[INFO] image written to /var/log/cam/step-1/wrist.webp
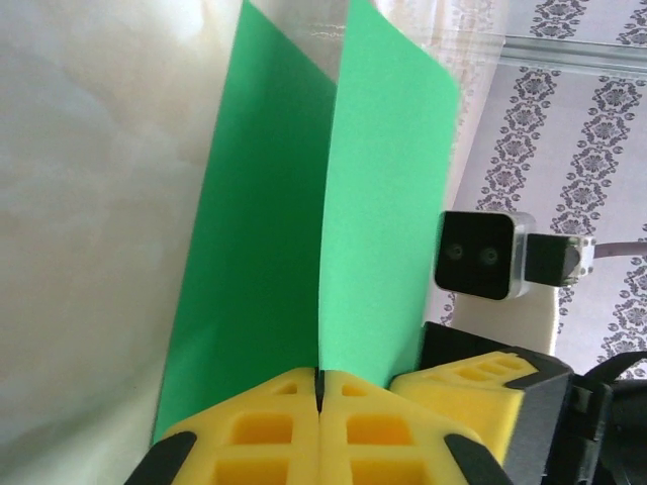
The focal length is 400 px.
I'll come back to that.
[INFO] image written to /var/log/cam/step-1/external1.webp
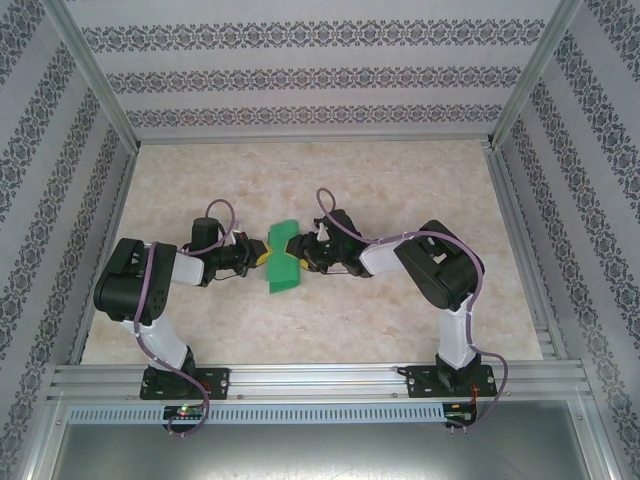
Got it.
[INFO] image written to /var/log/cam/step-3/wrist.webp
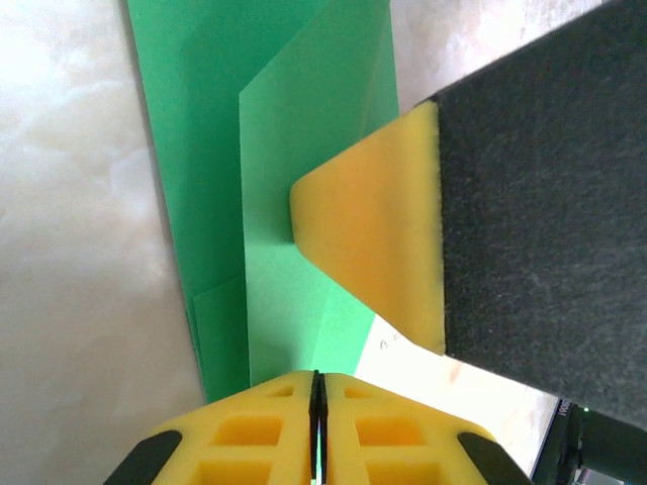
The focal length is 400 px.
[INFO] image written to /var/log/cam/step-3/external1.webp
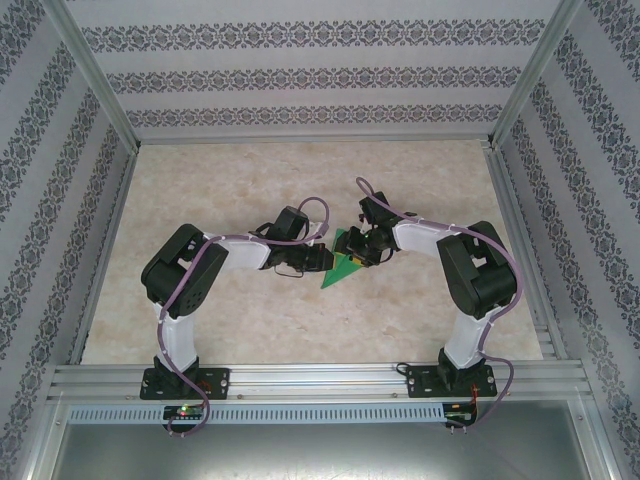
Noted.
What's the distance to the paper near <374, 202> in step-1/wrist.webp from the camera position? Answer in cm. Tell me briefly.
10.9 centimetres from the camera.
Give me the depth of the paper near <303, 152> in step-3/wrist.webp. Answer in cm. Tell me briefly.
Maybe 8.6 centimetres.
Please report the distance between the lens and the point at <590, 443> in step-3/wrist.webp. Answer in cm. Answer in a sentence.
It's roughly 33.0 centimetres from the lens.
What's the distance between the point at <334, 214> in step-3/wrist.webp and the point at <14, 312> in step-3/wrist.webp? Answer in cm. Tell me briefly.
Approximately 5.7 centimetres.
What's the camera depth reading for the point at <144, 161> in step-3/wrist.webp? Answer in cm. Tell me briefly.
Around 8.1 centimetres.
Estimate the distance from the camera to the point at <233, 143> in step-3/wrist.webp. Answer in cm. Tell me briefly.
9.5 centimetres or so.
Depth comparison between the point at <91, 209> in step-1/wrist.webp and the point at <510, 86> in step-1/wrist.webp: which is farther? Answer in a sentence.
The point at <510, 86> in step-1/wrist.webp is further away.
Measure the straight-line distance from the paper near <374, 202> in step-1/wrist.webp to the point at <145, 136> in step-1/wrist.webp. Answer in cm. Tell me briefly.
Straight line: 6.1 centimetres.
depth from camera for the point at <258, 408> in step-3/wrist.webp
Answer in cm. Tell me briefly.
Maybe 7.2 centimetres.
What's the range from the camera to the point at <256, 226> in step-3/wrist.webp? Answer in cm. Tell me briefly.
8.5 centimetres or so.
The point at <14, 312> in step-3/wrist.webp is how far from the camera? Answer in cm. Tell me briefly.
Close to 6.7 centimetres.
